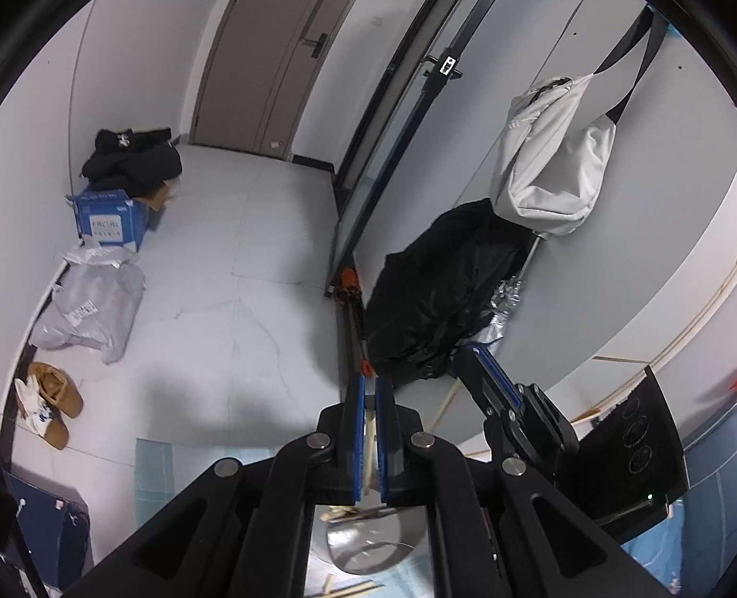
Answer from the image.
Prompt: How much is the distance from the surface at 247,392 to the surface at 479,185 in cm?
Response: 87.2

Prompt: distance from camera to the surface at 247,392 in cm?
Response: 81.2

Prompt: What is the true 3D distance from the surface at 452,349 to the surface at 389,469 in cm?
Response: 53.4

